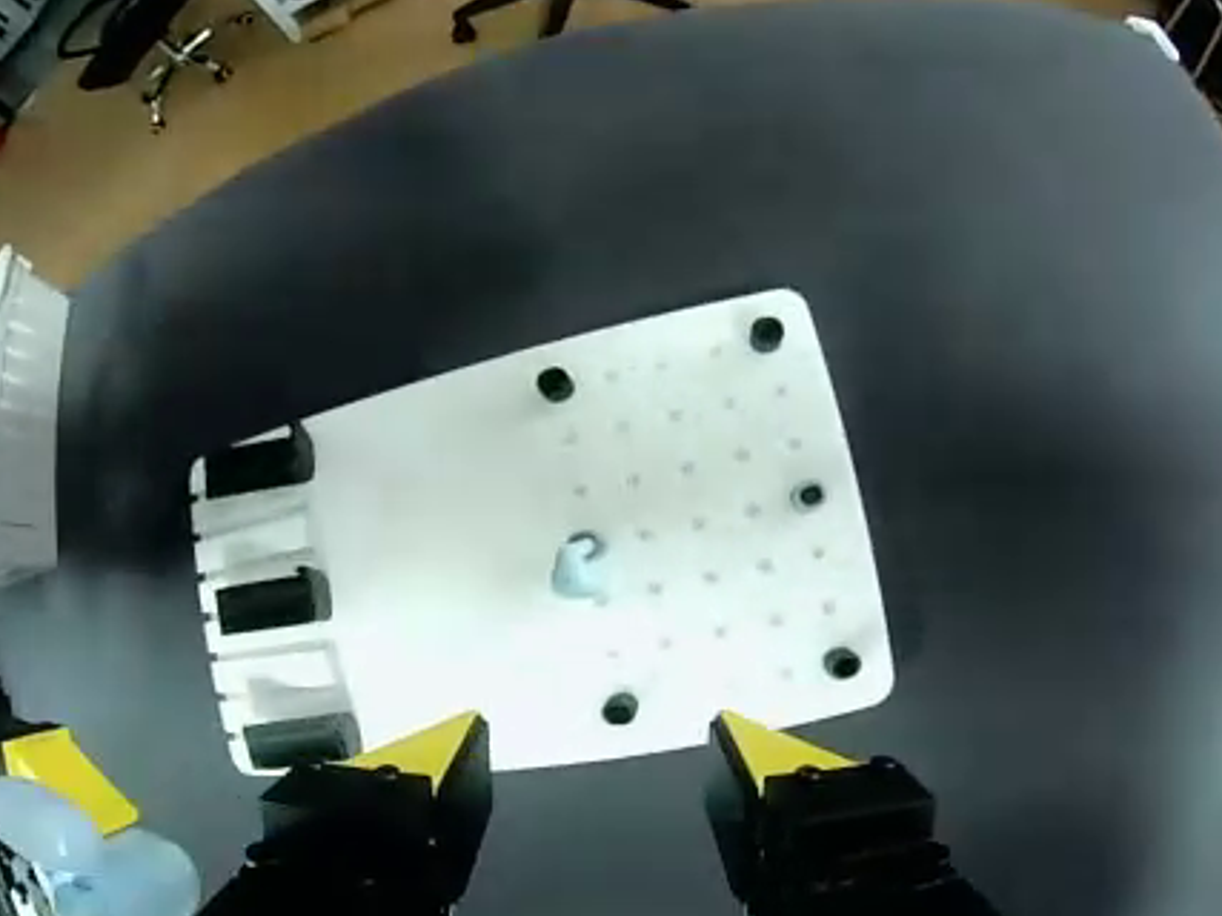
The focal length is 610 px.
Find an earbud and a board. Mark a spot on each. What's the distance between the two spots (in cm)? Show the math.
Earbud: pixel (579, 562), depth ≈ 21.2 cm
Board: pixel (682, 496), depth ≈ 21.7 cm
Difference across the image ≈ 4.3 cm
Depth difference = 21.7 - 21.2 = 0.5 cm
Distance = sqrt(difference across the image^2 + depth difference^2) = sqrt(4.3^2 + 0.5^2) = 4.3 cm
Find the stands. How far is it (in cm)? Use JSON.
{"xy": [273, 605], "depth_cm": 21.3}
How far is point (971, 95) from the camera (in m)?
0.219
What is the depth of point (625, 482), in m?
0.220
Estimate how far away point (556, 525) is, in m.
0.223
